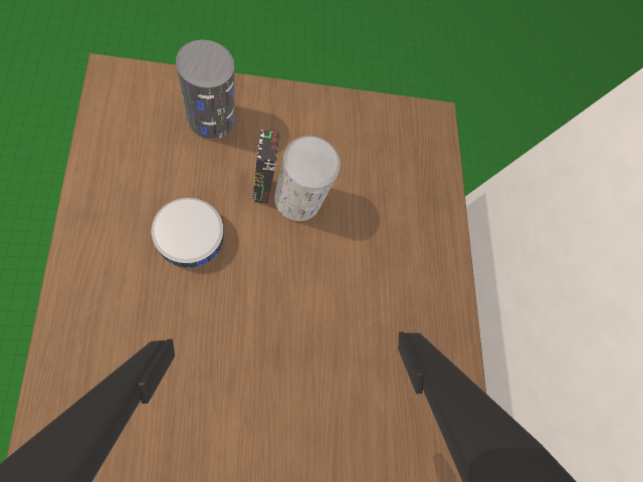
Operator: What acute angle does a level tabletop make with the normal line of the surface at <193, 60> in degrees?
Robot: 90°
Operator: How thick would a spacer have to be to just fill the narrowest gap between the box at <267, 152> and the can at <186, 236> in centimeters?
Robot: 5.3 cm
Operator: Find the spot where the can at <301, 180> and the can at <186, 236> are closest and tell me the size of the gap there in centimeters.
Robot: 7.8 cm
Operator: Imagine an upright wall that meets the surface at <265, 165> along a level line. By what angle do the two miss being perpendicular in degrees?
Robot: 89°
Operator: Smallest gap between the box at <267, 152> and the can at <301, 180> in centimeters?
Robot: 0.8 cm
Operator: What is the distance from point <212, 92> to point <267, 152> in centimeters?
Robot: 10.7 cm
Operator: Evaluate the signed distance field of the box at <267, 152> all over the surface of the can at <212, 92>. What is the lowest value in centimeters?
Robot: 7.5 cm
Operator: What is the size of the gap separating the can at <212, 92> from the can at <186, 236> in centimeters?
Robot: 10.2 cm
